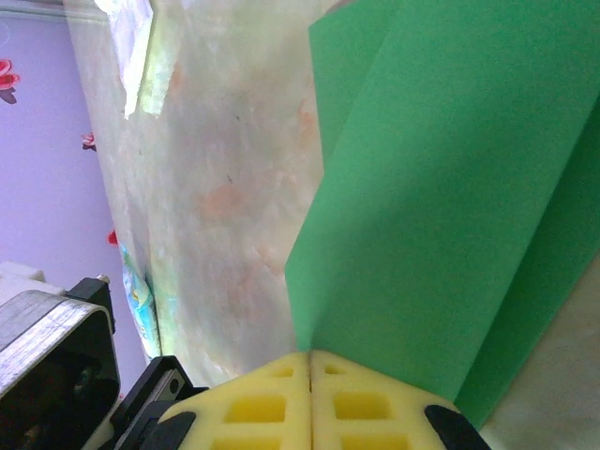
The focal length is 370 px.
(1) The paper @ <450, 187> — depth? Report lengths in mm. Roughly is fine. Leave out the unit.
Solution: 72
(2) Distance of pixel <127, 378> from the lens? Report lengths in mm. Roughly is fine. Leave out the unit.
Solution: 642
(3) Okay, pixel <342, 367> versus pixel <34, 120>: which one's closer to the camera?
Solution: pixel <342, 367>
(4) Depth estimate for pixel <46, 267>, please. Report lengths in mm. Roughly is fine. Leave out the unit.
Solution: 592
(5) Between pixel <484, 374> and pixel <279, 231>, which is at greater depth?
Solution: pixel <279, 231>
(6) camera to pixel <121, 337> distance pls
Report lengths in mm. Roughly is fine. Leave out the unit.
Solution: 640
